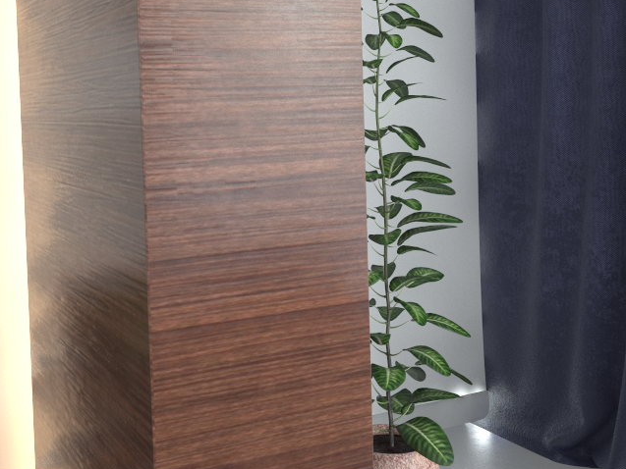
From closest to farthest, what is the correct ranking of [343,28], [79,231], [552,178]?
[343,28] → [79,231] → [552,178]

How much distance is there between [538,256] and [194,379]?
1699 mm

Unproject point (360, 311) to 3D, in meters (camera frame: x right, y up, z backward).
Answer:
(0.09, -0.15, -1.74)

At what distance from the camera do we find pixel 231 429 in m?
1.63

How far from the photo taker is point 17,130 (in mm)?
2475

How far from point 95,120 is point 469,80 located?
177cm

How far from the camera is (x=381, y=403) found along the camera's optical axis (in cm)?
244

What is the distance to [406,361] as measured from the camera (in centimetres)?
313

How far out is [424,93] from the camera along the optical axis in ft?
9.97

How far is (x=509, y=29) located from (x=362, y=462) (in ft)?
5.68

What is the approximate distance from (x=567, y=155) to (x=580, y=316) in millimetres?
507

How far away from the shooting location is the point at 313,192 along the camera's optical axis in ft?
5.42

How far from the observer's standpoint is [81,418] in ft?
6.55

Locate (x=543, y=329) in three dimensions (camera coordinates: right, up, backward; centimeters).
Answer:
(76, -31, -300)

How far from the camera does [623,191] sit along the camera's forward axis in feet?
8.81

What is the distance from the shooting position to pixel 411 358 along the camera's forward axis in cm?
314

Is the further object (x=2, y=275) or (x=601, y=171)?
(x=601, y=171)

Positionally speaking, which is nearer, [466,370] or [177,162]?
[177,162]

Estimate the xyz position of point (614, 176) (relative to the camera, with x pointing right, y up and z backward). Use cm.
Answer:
(90, 18, -268)

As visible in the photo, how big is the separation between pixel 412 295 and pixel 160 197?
174 cm

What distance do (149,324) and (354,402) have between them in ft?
1.52

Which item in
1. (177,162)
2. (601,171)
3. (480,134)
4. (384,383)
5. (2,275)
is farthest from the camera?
(480,134)
